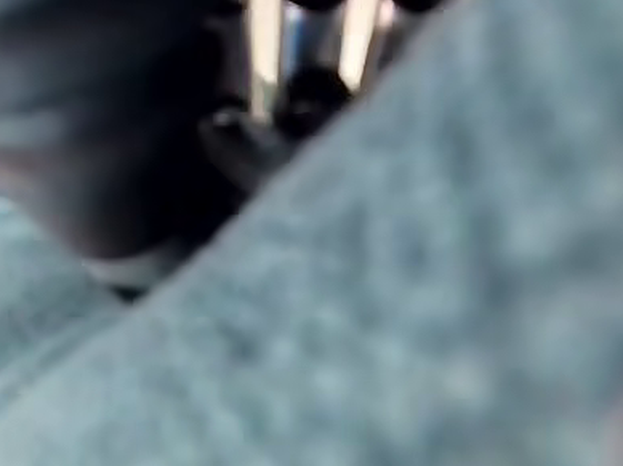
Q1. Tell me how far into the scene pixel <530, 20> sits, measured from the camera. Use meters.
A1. 0.068 metres.

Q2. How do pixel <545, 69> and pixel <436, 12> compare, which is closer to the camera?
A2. Pixel <545, 69>.

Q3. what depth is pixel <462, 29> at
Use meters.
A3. 0.073 metres.

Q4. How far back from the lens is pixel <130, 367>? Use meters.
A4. 0.074 metres.

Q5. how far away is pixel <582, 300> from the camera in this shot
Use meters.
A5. 0.061 metres.

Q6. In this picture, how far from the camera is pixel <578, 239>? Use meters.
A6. 0.062 metres.

